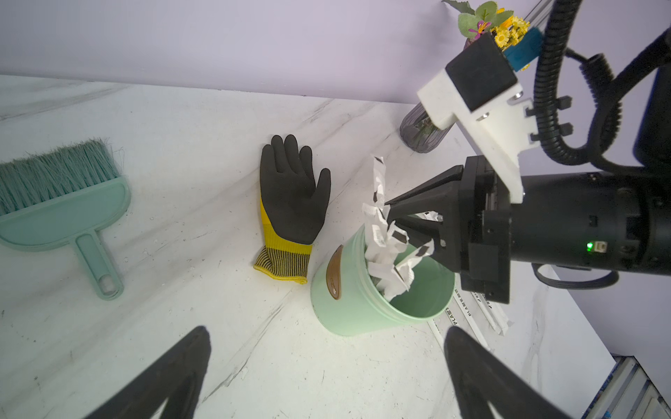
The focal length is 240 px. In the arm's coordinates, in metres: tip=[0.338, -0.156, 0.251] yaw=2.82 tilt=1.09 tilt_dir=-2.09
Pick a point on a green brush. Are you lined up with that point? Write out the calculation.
Green brush: at (64, 191)
Spot straight below the gripper: (261, 362)
Error right in the image: about -0.251 m
Error up in the image: about 0.156 m
Image right, in the arm's axes = (cos(yaw), sin(yaw)) = (cos(2.82), sin(2.82)) = (-0.949, 0.316)
Image up, in the arm's axes = (-sin(yaw), cos(yaw)) = (-0.316, -0.949)
Move = error right * image right + error up * image up = -0.251 * (-0.949, 0.316) + 0.156 * (-0.316, -0.949) = (0.189, -0.227) m
Goal = tip + move = (0.338, -0.156) + (0.189, -0.227) = (0.527, -0.383) m
Distance to move = sqrt(0.189^2 + (-0.227)^2) = 0.295 m
Lined up (within 0.02 m)? 0.295 >= 0.02, so no
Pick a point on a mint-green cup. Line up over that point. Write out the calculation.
Mint-green cup: at (352, 310)
Spot straight below the gripper: (261, 362)
Error right in the image: about 0.076 m
Error up in the image: about 0.040 m
Image right, in the arm's axes = (cos(yaw), sin(yaw)) = (cos(2.82), sin(2.82)) = (-0.949, 0.316)
Image up, in the arm's axes = (-sin(yaw), cos(yaw)) = (-0.316, -0.949)
Move = error right * image right + error up * image up = 0.076 * (-0.949, 0.316) + 0.040 * (-0.316, -0.949) = (-0.085, -0.014) m
Goal = tip + move = (0.338, -0.156) + (-0.085, -0.014) = (0.253, -0.170) m
Distance to move = sqrt((-0.085)^2 + (-0.014)^2) = 0.086 m
Already lined up (within 0.02 m)? 0.086 >= 0.02, so no
